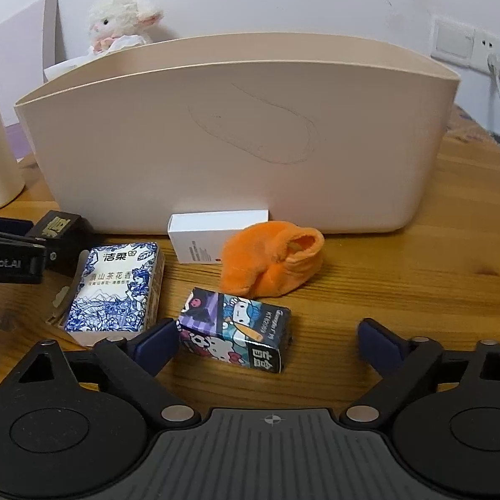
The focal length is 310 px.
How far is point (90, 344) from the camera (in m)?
0.137
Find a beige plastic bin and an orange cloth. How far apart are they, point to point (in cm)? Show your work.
Beige plastic bin: at (232, 135), depth ≈ 14.2 cm
Orange cloth: at (274, 261), depth ≈ 15.1 cm
Difference in the image plane ≈ 6.3 cm
Depth difference = 15.1 - 14.2 = 0.9 cm
Straight-line distance = sqrt(difference in the image plane^2 + depth difference^2) = sqrt(6.3^2 + 0.9^2) = 6.4 cm
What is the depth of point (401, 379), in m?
0.070
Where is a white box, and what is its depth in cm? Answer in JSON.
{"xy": [215, 236], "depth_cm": 17.0}
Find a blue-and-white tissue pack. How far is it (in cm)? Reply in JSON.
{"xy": [114, 286], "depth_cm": 14.8}
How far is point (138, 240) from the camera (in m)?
0.204
